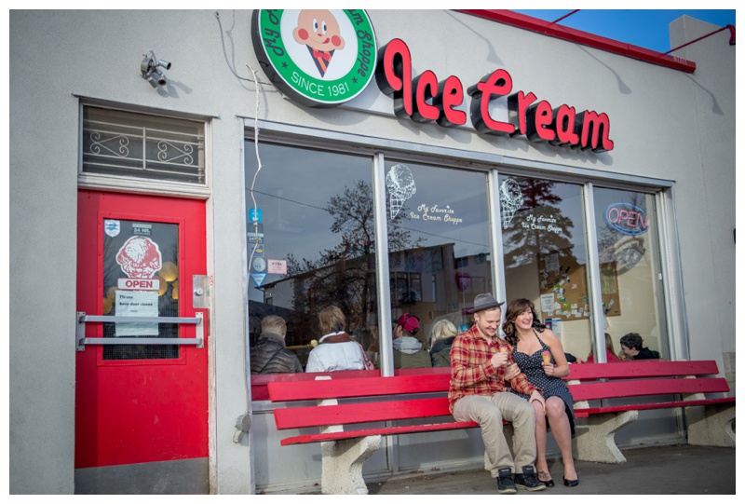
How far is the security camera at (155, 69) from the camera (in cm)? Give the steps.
Opposite edges: (153, 50), (153, 87)
Real span ≈ 28.9 cm
Apparent span = 87 - 50 = 37 px
Focal length ≈ 770 px
Depth = focal length × real span / apparent span = 770 × 28.9 / 37 = 601.4 cm
